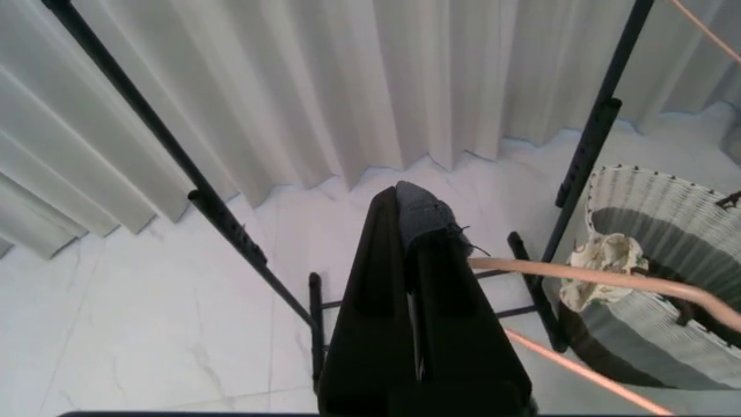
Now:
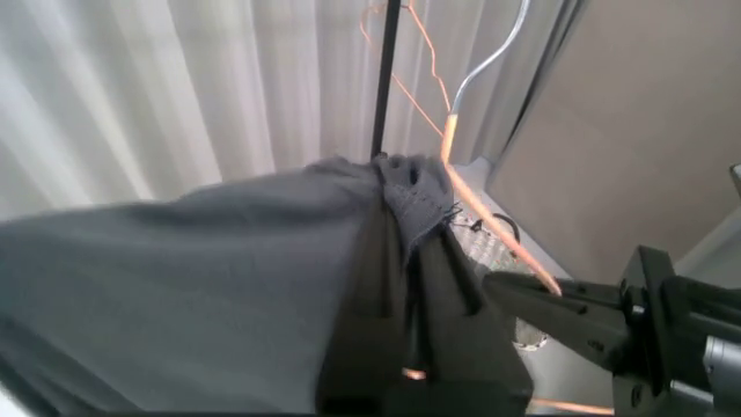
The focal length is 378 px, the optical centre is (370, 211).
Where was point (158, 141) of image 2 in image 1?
[339, 91]
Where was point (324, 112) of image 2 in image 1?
[515, 54]
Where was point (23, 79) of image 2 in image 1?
[237, 35]
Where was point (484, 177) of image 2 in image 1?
[723, 130]
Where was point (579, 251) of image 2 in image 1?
out of view
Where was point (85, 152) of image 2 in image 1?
[279, 102]
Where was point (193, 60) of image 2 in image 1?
[380, 2]
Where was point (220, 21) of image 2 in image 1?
out of view
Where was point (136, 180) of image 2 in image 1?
[319, 129]
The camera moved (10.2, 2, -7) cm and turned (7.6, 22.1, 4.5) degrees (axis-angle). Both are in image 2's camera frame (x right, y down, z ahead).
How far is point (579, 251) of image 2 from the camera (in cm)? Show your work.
Match in image 1: out of view, so can't triangulate
Depth by eye ≈ 151.3 cm
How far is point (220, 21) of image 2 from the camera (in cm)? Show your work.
Match in image 1: out of view, so can't triangulate
Depth by eye ≈ 105.2 cm
